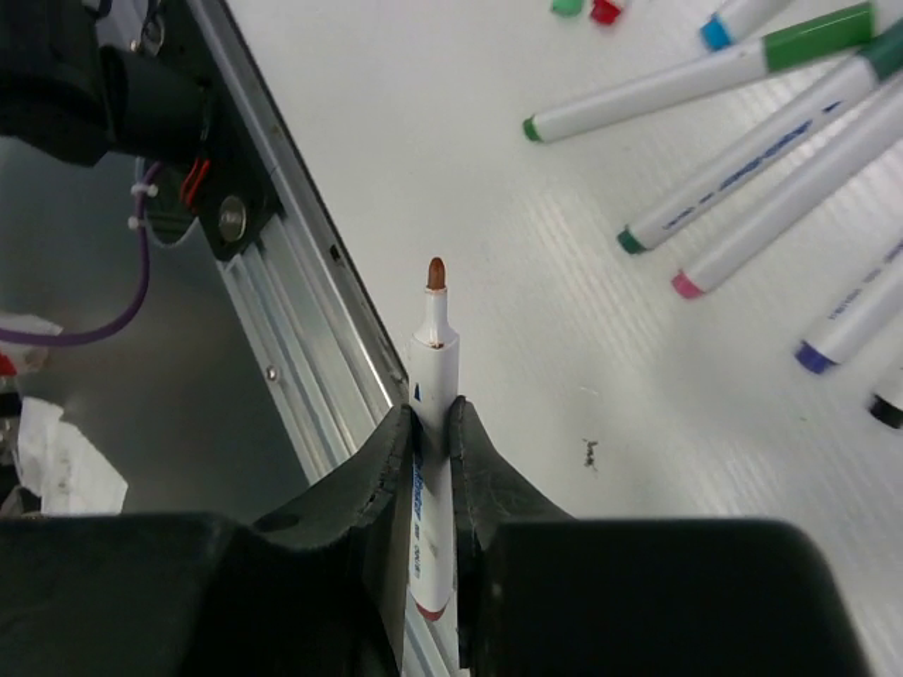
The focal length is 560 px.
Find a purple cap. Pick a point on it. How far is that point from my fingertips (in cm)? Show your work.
Where the fingertips would meet: pixel (434, 414), depth ≈ 14.9 cm
Purple cap: pixel (810, 358), depth ≈ 18.6 cm
Forward = object depth - fingertip depth = 18.6 - 14.9 = 3.7 cm
Right of the fingertips ≈ 12.5 cm
Down from the fingertips ≈ -1.4 cm
Straight-line distance = √(forward² + right² + down²) = √(3.7² + 12.5² + (-1.4)²) = 13.1 cm
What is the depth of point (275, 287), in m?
0.348
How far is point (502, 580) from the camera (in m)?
0.032
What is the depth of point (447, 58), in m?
0.266
